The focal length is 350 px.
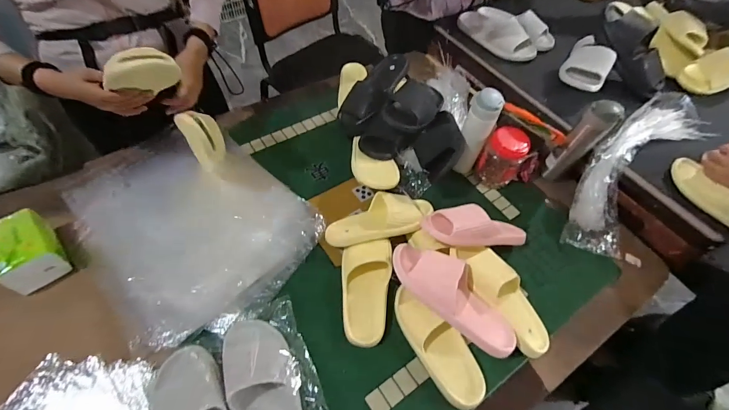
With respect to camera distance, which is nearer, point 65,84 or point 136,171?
point 65,84

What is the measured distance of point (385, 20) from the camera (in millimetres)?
1226

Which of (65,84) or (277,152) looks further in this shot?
(277,152)

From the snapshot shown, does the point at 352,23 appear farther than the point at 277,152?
Yes

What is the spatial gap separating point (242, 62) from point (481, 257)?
82.14 inches

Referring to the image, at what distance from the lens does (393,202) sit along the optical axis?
0.768 meters

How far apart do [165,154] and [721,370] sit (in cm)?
150.6

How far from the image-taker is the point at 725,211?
75.9 cm

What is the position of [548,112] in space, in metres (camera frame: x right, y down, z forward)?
(0.488, -0.244, 0.926)

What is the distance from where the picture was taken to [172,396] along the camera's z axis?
56.1cm

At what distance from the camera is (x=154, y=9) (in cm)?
76.5

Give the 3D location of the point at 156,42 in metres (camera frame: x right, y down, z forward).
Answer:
(-0.473, -0.371, 0.796)

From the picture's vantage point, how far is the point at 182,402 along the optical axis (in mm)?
548

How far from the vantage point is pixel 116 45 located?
0.721 meters

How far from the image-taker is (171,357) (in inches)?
23.46

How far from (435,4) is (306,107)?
0.520 m

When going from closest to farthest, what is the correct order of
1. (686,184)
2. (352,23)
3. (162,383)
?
1. (162,383)
2. (686,184)
3. (352,23)

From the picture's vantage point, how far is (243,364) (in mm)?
574

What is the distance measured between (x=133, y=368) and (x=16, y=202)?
1.741ft

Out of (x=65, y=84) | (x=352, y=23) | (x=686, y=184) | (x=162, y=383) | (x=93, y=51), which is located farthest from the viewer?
(x=352, y=23)

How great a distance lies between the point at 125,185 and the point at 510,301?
86.6 cm

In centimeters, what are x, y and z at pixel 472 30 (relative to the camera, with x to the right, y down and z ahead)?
(34.1, -54.8, 110.0)

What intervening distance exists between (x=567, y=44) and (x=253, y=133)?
1.039 meters
